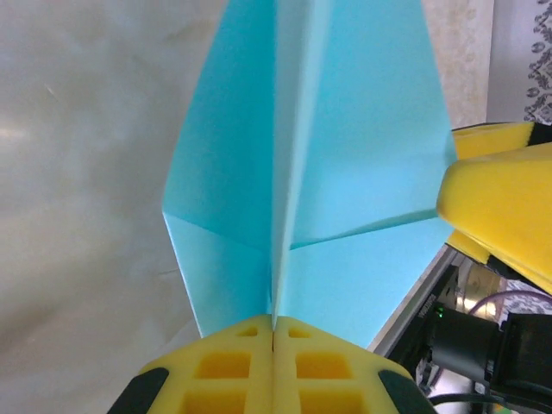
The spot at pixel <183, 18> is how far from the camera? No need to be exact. Close to 5 inches.
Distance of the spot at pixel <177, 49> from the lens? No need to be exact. Depth: 5 inches.
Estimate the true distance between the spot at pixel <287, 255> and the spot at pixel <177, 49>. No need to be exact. Approximately 3 inches.
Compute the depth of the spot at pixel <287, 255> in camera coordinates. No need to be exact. It's about 4 inches away.
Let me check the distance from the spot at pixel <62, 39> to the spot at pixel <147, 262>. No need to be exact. 3 inches or so.
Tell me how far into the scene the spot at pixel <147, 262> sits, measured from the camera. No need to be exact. Roughly 5 inches.
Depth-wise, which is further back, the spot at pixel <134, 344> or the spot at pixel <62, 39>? That would be the spot at pixel <134, 344>.
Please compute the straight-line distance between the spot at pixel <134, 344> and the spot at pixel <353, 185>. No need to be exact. Around 4 inches, point to point.
